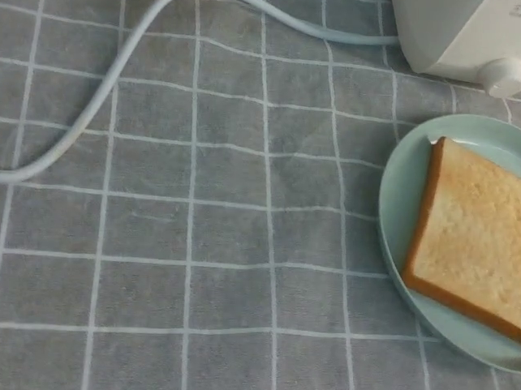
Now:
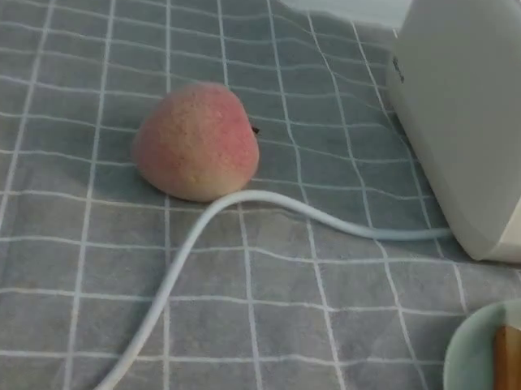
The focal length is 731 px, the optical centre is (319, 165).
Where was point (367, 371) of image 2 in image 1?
[292, 164]
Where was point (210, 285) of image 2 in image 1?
[159, 70]
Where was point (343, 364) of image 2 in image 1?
[272, 155]
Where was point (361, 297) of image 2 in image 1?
[300, 97]
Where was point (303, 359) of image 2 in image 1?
[236, 148]
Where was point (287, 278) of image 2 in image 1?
[234, 70]
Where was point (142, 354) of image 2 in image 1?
[89, 128]
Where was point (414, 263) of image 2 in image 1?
[356, 70]
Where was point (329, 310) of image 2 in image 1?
[268, 105]
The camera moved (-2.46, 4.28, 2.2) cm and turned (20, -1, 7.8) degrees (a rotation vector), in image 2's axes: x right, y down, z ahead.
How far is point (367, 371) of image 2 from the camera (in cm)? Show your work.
In image 1: (292, 164)
Lens distortion: small
With the camera's turn undone = (292, 164) rotated by (-20, 1, -7.8) degrees = (322, 432)
Disparity in y = 432 − 371 = 61 px
Pixels from centre = 432 − 165 = 267 px
Depth = (focal length × move down − pixels from centre × move ahead) / disparity = (731 × 4.28 − 267 × 2.2) / 61 = (3128.68 − 587.4) / 61 = 2541.28 / 61 = 41.7 cm
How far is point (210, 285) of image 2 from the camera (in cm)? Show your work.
In image 1: (159, 70)
Lens distortion: small
With the camera's turn undone = (159, 70) rotated by (-20, 1, -7.8) degrees = (175, 350)
Disparity in y = 350 − 285 = 65 px
Pixels from centre = 350 − 165 = 185 px
Depth = (focal length × move down − pixels from centre × move ahead) / disparity = (731 × 4.28 − 185 × 2.2) / 65 = (3128.68 − 407) / 65 = 2721.68 / 65 = 41.9 cm
